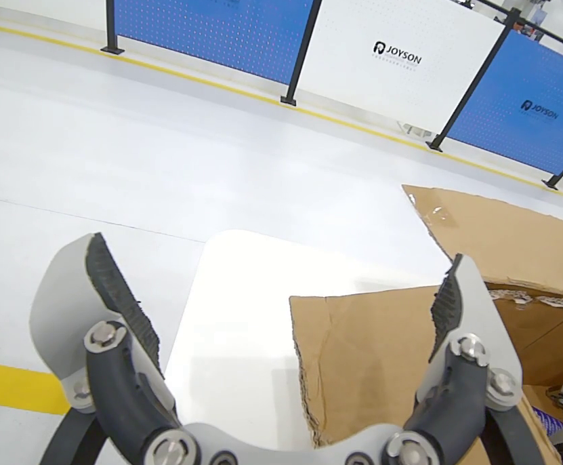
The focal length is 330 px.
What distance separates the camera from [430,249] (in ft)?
6.063

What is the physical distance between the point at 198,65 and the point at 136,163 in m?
1.527

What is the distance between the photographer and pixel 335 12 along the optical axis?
7.867ft

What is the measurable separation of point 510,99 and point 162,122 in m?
2.872

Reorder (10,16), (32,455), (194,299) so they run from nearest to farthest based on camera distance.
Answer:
(194,299)
(32,455)
(10,16)

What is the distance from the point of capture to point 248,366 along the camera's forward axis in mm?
300

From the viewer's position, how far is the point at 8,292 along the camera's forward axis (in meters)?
0.958

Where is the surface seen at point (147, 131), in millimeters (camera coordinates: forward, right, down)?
(1859, -762, -575)

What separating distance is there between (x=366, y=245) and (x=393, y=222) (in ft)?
1.190

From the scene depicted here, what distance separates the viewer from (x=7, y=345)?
0.850m

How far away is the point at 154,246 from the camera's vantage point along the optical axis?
4.092ft

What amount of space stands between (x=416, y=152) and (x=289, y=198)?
1.787m

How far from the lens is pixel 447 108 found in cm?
285.2

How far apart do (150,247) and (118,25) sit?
7.219ft

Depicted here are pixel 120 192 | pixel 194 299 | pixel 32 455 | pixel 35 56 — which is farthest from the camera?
pixel 35 56

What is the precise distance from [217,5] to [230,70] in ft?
1.549

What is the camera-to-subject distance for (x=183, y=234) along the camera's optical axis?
134.3 centimetres

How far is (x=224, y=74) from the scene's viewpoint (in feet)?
9.057

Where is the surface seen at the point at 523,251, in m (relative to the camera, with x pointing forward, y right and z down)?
(0.282, 0.219, 0.017)

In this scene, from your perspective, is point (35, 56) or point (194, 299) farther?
point (35, 56)

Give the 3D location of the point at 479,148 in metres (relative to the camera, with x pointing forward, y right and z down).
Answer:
(3.112, 1.940, -0.823)

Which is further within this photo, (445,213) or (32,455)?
(32,455)

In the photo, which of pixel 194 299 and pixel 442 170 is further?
pixel 442 170
